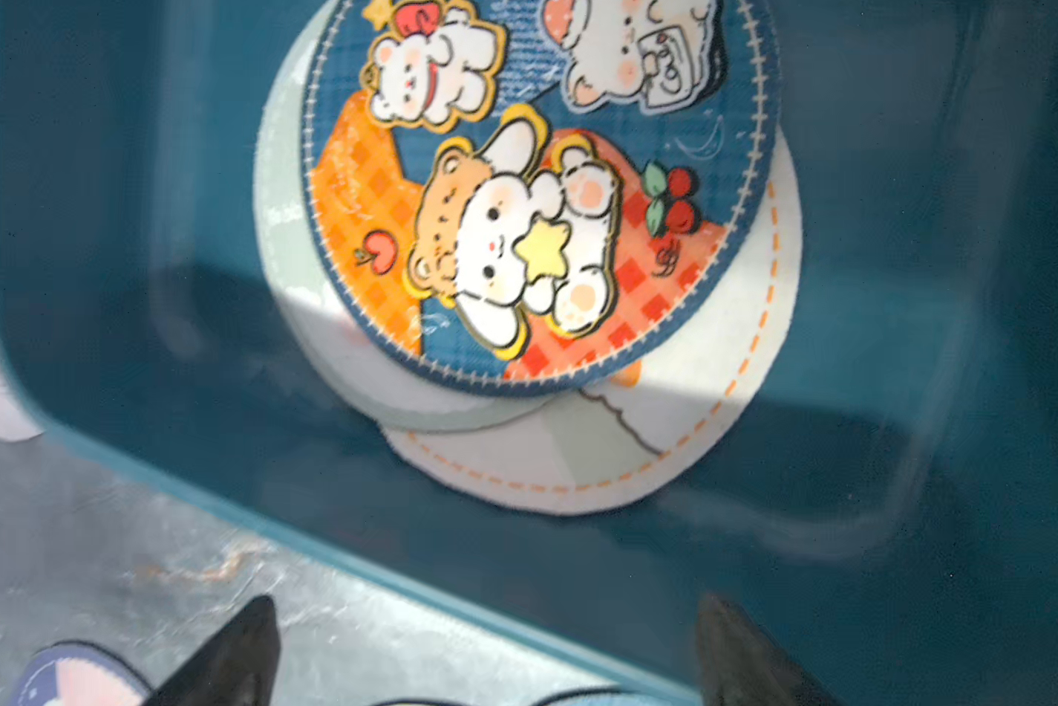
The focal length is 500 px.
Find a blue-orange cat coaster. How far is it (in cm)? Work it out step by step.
Position in the image: (542, 104)
Endpoints: (302, 153), (771, 153)
Apparent size = 771 − 302 = 469 px
Physical size ≈ 17.6 cm
Depth = focal length × physical size ÷ apparent size = 500 × 17.6 ÷ 469 = 18.8 cm
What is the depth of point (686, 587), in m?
0.154
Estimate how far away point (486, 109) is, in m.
0.184
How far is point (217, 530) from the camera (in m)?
0.256
